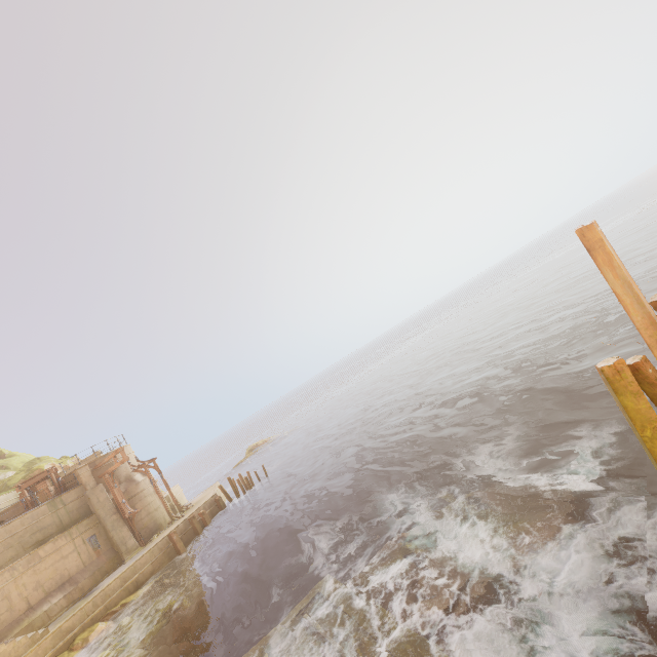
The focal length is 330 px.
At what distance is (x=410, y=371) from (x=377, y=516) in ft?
104

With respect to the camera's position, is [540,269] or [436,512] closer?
[436,512]

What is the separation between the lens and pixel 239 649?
35.3 ft

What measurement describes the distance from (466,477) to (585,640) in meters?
6.88

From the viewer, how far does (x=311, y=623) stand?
8.64 m

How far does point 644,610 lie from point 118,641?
2057cm

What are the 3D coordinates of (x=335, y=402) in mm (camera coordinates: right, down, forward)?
(1206, 13452, 59375)

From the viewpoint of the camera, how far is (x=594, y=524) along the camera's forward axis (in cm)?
758

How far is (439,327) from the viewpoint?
256 feet

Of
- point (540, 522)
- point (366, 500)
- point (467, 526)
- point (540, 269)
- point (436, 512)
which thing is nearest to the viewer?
point (540, 522)

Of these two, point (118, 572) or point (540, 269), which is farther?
point (540, 269)

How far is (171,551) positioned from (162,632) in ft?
28.9

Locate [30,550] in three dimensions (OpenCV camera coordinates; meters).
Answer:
(-17.18, 12.80, 18.92)

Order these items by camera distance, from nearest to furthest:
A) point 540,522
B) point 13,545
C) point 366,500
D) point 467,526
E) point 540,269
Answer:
point 540,522, point 467,526, point 366,500, point 13,545, point 540,269

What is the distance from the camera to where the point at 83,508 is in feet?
71.6

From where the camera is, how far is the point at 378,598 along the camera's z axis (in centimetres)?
846

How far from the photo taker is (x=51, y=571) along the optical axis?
62.4ft

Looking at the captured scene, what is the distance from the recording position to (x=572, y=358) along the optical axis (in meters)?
17.0

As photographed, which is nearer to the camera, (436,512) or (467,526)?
(467,526)

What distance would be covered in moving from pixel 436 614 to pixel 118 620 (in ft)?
65.9

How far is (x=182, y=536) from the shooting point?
2281 cm

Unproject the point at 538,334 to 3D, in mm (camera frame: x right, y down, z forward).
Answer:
(15927, 428, 24922)

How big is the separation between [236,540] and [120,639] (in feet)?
22.4
